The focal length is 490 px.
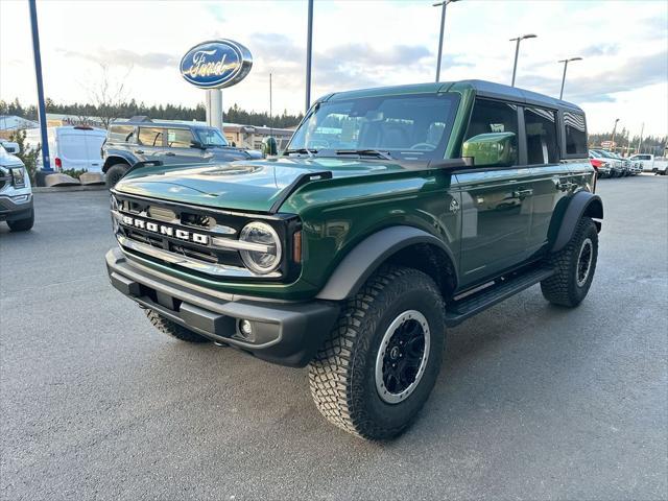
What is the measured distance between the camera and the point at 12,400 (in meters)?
2.91

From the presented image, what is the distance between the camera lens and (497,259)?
3.64 metres

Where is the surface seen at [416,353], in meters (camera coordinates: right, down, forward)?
(0.47, 0.59, 2.77)

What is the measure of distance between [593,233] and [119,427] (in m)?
4.54

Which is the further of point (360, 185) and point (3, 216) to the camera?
point (3, 216)

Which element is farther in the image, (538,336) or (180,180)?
(538,336)

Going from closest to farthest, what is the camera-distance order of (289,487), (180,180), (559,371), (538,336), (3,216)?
(289,487) → (180,180) → (559,371) → (538,336) → (3,216)

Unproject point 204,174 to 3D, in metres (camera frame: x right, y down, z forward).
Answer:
(-0.74, -0.43, 2.77)

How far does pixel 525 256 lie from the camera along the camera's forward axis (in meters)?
4.09

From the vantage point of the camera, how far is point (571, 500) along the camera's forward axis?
222 cm

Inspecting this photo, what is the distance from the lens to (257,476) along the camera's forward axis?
7.63 ft

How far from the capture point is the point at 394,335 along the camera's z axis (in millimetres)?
2627

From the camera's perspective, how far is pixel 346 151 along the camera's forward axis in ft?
11.5

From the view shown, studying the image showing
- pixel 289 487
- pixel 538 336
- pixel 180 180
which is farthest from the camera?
pixel 538 336

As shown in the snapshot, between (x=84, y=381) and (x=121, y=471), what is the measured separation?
104cm

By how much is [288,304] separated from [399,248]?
2.12 ft

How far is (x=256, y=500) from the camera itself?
218 cm

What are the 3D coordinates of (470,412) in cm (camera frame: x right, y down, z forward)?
(82, 98, 293)

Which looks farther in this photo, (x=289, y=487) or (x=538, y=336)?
(x=538, y=336)

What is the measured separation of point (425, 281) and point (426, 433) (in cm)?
86

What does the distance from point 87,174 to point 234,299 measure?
15090mm

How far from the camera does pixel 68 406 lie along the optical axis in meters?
2.87

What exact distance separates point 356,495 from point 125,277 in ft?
5.78
